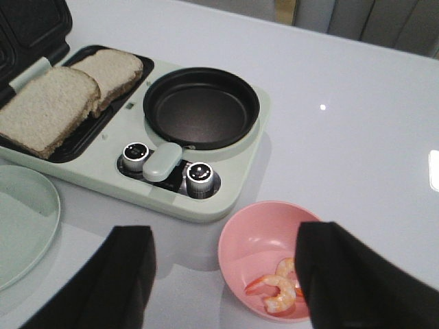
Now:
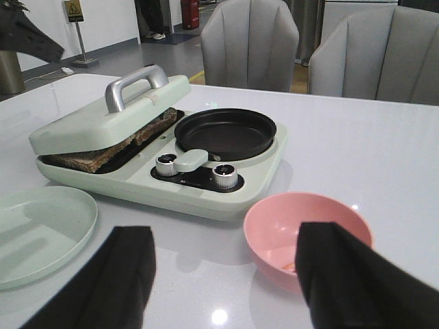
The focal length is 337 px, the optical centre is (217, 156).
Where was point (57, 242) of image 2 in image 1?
[18, 241]
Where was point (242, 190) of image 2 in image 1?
[218, 196]
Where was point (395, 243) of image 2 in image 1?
hidden
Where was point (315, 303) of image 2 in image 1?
on the gripper
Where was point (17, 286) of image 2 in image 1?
out of view
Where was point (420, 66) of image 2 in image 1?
out of view
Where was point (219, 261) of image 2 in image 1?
[191, 266]
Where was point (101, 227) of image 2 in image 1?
[64, 218]
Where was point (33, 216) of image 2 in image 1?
out of view
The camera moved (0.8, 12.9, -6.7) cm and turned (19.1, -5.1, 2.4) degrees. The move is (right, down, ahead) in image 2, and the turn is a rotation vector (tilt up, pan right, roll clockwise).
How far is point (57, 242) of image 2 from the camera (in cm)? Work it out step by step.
In image 1: (18, 241)
Lens distortion: small
Corrected for the turn = (18, 241) rotated by (-19.1, 5.1, -2.4) degrees = (36, 378)
Disparity in y = 378 - 242 = 136 px
Pixels from centre = 378 - 156 = 222 px
Depth = (focal length · move down - pixels from centre · move ahead) / disparity = (337 · 12.9 - 222 · (-6.7)) / 136 = (4347.3 - (-1487.4)) / 136 = 5834.7 / 136 = 42.9 cm
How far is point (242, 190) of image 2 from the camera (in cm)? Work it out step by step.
In image 1: (218, 196)
Lens distortion: small
Corrected for the turn = (218, 196) rotated by (-19.1, 5.1, -2.4) degrees = (254, 319)
Disparity in y = 319 - 190 = 129 px
Pixels from centre = 319 - 156 = 163 px
Depth = (focal length · move down - pixels from centre · move ahead) / disparity = (337 · 12.9 - 163 · (-6.7)) / 129 = (4347.3 - (-1092.1)) / 129 = 5439.4 / 129 = 42.2 cm
